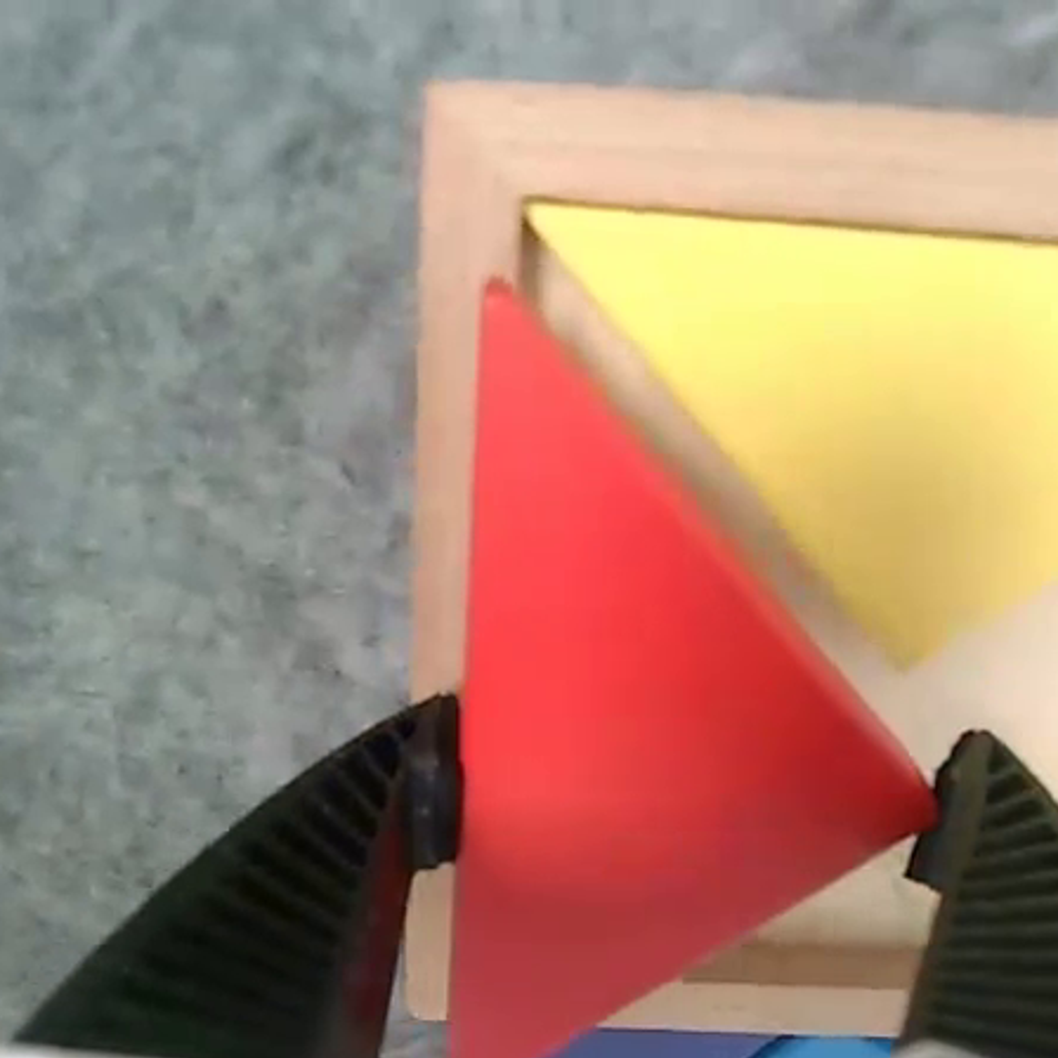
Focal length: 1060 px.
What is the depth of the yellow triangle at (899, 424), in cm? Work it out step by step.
Actual span: about 4.8 cm
Opposite edges: (882, 646), (915, 234)
Apparent span = sqrt((915 - 882)^2 + (646 - 234)^2) = 413 px
Depth = focal length * actual span / apparent span = 1060 * 4.8 / 413 = 12.3 cm
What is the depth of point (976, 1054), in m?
0.079
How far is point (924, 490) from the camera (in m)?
0.121
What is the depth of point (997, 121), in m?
0.104
